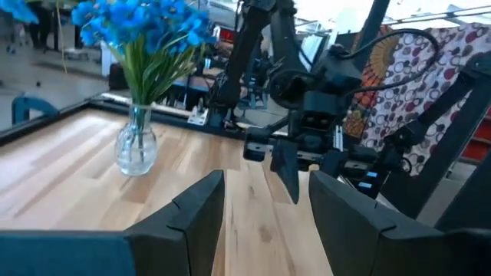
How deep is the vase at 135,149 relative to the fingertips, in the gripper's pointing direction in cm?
29.8 cm.
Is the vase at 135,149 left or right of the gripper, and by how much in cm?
Left: 20.3 cm.
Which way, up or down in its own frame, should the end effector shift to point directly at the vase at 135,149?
Down.
